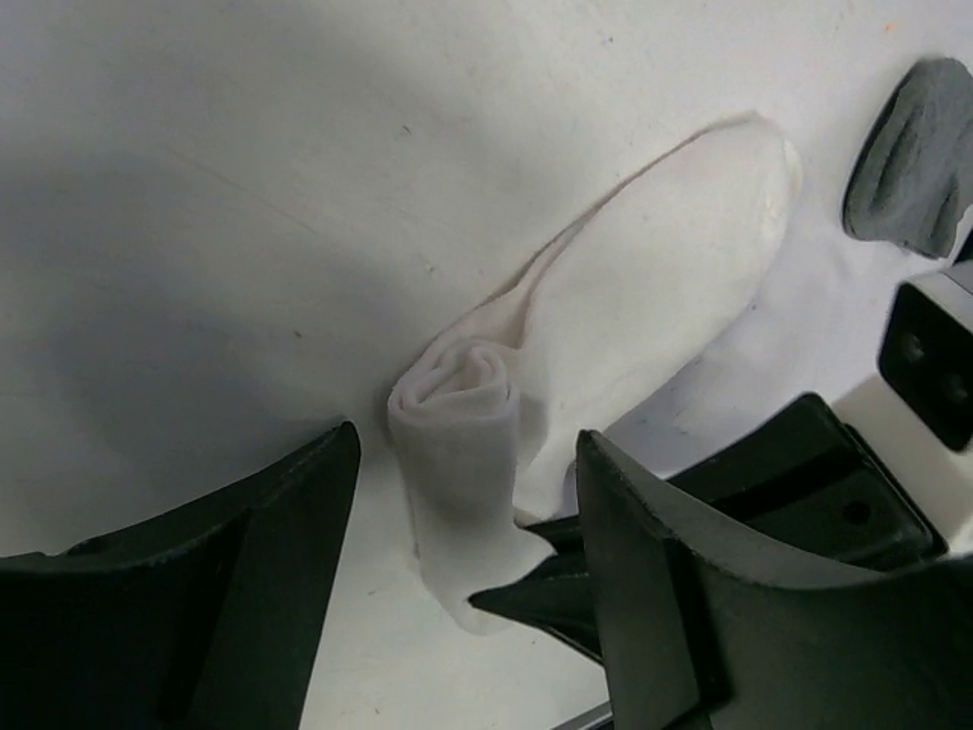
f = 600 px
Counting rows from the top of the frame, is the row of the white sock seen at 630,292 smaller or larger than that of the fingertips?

Smaller.

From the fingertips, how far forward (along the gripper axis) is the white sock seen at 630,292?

Roughly 65 mm.

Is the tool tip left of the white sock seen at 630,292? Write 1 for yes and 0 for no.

1

